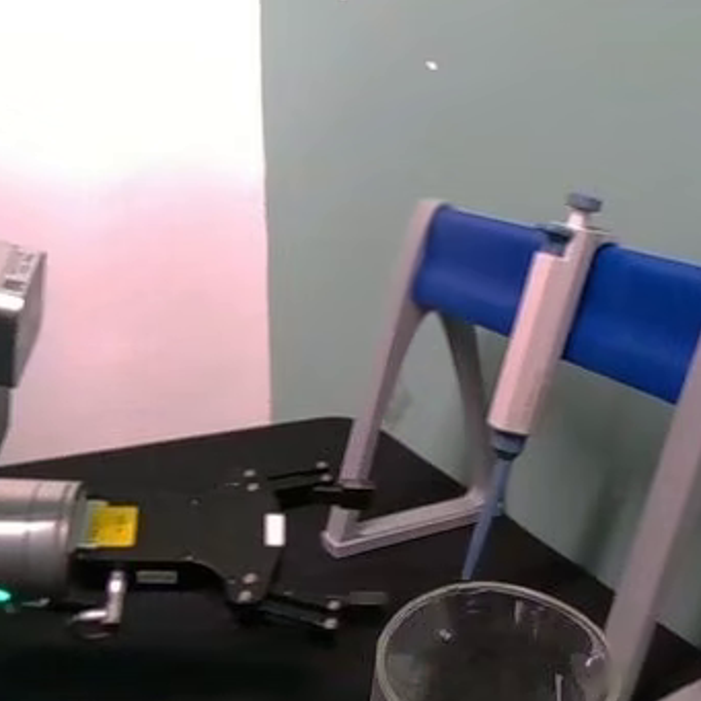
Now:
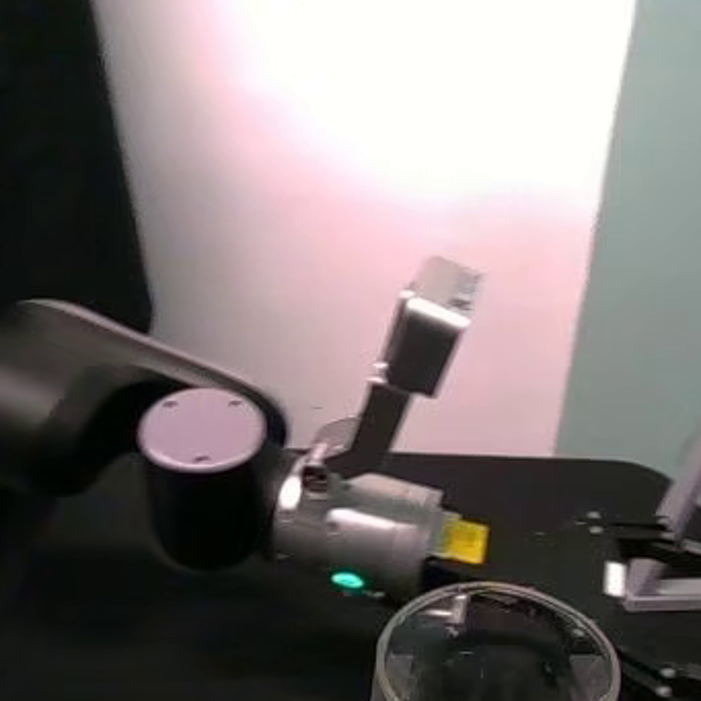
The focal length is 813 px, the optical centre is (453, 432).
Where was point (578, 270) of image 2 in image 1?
[257, 237]
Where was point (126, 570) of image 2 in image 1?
out of view
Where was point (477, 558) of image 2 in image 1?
[129, 540]
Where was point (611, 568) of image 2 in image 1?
[270, 520]
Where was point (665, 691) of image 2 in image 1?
[331, 623]
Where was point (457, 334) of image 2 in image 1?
[17, 317]
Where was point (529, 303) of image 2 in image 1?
[213, 277]
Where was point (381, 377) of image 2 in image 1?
out of view
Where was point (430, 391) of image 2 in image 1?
[12, 382]
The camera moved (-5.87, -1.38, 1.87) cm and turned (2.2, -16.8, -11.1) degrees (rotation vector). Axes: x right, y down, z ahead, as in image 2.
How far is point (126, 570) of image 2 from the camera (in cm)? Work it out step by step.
Match in image 1: out of view, so can't triangulate
Depth: about 57.2 cm
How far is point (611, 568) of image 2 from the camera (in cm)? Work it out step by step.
Match in image 1: (270, 520)
Lens distortion: small
Without the rotation = (270, 520) rotated by (-2.2, 16.8, 11.1) degrees = (494, 536)
Parallax in x = 494 - 611 = -117 px
Pixels from centre = 494 - 453 = 41 px
Depth = (focal length * move right - pixels from centre * move ahead) / parallax = (813 * (-5.87) - 41 * 1.87) / (-117) = (-4772.31 - 76.67) / (-117) = -4848.98 / (-117) = 41.4 cm
